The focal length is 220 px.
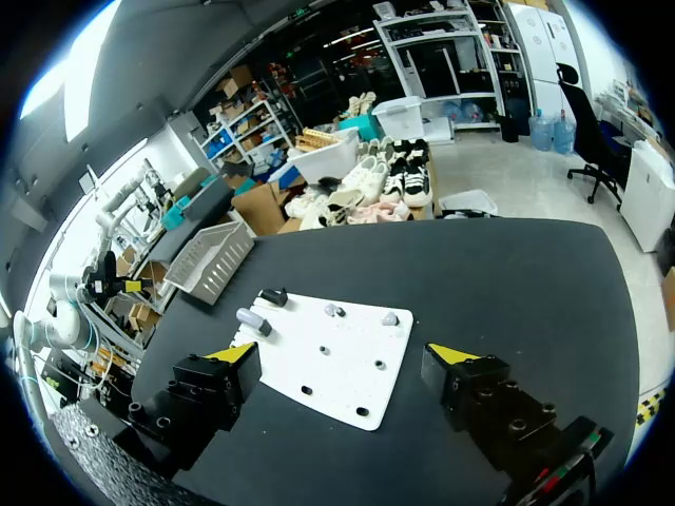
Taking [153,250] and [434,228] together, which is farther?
[153,250]

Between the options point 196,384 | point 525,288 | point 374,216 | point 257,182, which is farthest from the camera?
point 257,182

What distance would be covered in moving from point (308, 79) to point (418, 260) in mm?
3963

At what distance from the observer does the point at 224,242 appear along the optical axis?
0.506 meters

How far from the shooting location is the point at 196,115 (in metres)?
3.474

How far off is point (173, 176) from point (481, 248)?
17.171 feet

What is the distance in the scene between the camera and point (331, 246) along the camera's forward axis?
447mm

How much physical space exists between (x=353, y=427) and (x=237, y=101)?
14.046ft

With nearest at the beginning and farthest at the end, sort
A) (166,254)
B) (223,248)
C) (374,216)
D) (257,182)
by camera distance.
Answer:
(223,248), (374,216), (166,254), (257,182)

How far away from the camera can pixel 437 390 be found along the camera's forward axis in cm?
9.5

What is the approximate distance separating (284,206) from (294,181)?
0.457 meters

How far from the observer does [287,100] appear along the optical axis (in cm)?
268.1

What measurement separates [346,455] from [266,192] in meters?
1.664

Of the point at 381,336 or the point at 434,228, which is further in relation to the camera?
the point at 434,228

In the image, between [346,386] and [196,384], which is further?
[346,386]

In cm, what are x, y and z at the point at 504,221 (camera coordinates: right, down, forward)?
(28.0, -7.4, 30.5)

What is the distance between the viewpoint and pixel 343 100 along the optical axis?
9.367 feet

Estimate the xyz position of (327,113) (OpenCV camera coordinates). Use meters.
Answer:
(-0.250, -2.574, 3.145)

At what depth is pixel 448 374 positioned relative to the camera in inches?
3.38

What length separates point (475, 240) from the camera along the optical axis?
1.012ft

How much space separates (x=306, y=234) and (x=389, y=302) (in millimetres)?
288

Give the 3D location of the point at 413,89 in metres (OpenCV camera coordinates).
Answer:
(0.924, -2.266, 2.095)

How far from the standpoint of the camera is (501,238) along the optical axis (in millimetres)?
288
